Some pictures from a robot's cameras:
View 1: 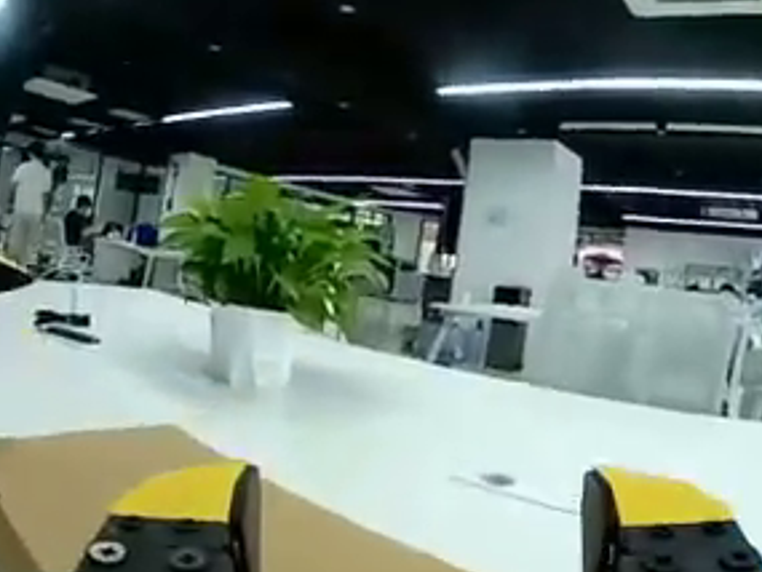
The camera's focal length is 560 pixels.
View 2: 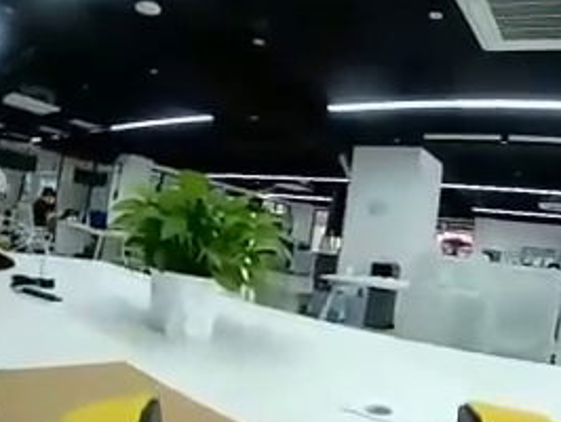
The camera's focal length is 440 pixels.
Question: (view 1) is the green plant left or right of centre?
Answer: left

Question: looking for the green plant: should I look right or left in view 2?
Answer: left

